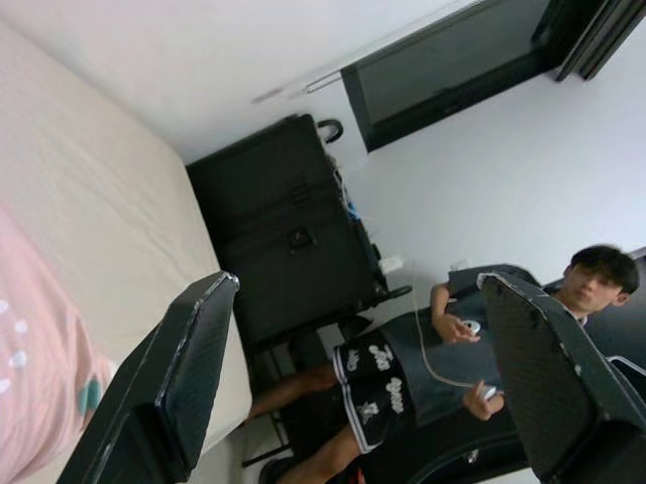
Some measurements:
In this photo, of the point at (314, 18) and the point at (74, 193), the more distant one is the point at (314, 18).
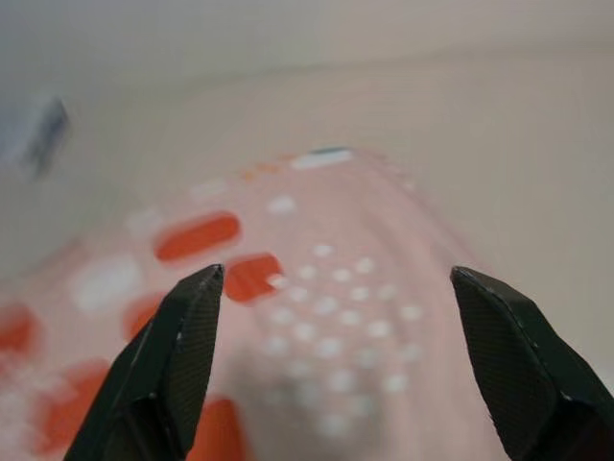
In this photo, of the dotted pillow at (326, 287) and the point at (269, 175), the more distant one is the point at (269, 175).
